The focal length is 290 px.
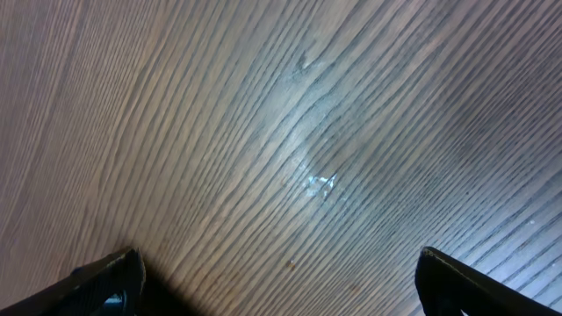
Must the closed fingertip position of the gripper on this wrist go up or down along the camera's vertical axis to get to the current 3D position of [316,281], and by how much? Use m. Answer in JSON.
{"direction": "down", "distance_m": 0.062}

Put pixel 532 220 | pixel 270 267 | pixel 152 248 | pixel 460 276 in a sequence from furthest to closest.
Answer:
pixel 152 248, pixel 270 267, pixel 532 220, pixel 460 276

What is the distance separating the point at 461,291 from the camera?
0.237 feet

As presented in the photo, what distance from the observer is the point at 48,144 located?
302 mm

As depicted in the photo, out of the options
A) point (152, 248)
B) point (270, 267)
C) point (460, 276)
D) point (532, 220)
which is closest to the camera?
point (460, 276)

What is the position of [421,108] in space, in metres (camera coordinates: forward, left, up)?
(0.177, -0.089, 0.030)

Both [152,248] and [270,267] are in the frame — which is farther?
[152,248]

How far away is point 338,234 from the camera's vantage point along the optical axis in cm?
20.9

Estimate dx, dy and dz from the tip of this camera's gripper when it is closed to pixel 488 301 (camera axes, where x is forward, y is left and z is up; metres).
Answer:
(-0.031, -0.048, 0.002)

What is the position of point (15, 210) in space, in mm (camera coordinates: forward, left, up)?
(344, 321, -65)

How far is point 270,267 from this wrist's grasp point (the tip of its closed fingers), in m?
0.15

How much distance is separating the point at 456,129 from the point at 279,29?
0.13m

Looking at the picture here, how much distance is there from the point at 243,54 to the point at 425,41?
0.398 feet

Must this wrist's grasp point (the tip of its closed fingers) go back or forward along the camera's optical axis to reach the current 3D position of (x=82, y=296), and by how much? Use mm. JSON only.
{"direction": "back", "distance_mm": 28}

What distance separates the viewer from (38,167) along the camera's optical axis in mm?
316

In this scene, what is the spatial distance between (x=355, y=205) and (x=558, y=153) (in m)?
0.12

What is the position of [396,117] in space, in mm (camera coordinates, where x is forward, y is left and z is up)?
(182, -76, 26)

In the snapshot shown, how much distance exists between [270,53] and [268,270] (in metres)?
0.17

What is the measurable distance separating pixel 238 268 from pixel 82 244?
0.20 metres

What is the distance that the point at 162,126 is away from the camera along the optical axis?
0.25 m

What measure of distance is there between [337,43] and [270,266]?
0.581 feet

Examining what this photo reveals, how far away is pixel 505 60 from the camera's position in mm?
158

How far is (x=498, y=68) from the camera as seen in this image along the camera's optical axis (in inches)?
6.30

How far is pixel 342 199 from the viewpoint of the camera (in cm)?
20.4

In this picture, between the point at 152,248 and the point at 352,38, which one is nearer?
the point at 352,38

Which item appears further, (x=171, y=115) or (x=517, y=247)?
(x=171, y=115)

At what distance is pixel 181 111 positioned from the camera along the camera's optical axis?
0.780 feet
